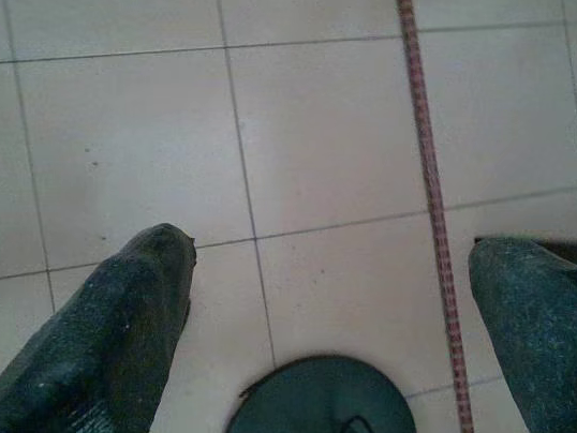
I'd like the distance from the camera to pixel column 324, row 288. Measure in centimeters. 71.5
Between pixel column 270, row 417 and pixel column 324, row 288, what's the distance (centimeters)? 22.0
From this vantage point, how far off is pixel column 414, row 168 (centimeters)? 76.0
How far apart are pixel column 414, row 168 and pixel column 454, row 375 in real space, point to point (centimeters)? 37.9
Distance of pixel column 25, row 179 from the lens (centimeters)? 61.7
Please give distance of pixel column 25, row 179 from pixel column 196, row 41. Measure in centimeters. 33.1
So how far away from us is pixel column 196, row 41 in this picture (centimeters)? 67.7
